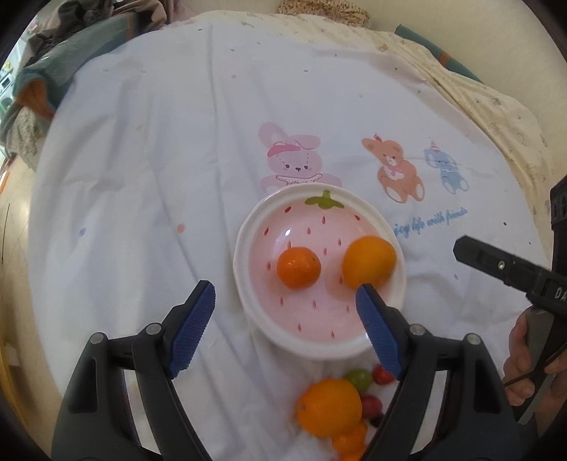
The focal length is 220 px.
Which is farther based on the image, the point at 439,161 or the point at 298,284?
the point at 439,161

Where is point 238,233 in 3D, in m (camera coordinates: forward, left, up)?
(0.216, 0.047, -0.006)

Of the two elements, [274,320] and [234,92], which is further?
[234,92]

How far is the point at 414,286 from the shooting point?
0.797 ft

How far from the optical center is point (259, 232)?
23.3 cm

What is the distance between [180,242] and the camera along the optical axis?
0.209 meters

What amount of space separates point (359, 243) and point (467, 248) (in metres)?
0.120

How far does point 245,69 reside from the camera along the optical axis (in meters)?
0.345

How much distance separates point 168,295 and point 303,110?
0.339 m

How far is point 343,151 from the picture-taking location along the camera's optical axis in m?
0.314

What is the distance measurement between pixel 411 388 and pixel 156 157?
12.34 inches

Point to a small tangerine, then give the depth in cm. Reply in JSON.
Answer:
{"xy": [298, 267], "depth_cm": 20.3}

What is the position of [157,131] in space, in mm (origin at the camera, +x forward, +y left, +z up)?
(252, 182, 138)

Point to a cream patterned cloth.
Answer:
(489, 103)

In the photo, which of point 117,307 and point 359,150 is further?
point 359,150

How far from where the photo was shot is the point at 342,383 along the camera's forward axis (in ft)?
0.529

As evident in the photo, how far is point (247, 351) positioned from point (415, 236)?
26.5 cm

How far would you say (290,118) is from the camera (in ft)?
1.058

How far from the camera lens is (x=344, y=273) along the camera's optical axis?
223mm

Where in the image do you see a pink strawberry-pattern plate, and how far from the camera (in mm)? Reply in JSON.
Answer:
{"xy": [312, 340], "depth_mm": 191}
